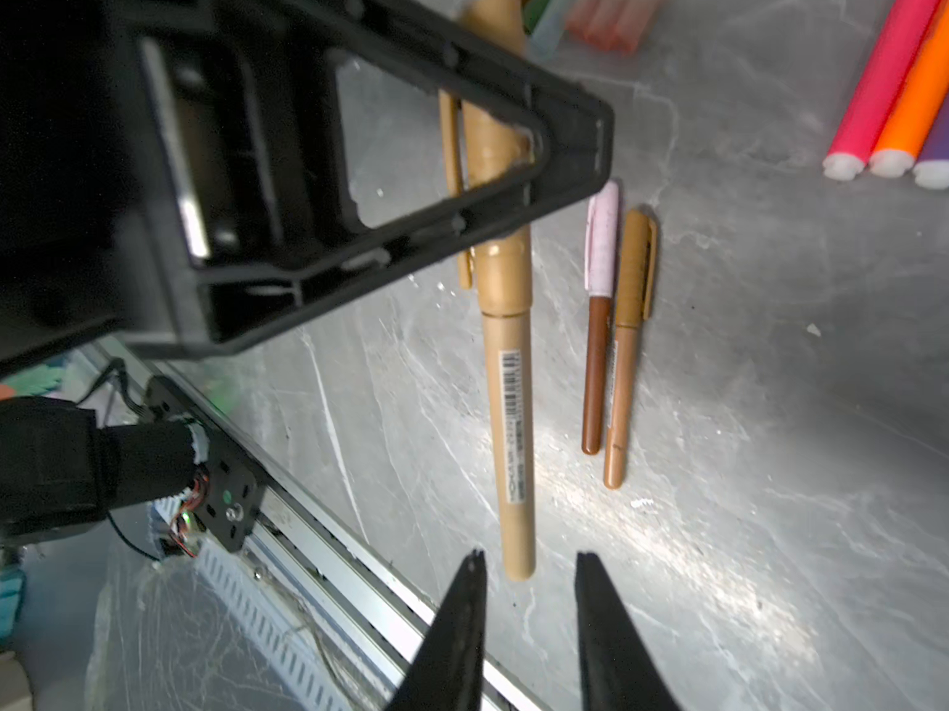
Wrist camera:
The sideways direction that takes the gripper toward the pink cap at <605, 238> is right.
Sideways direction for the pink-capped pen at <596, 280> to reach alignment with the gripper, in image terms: left.
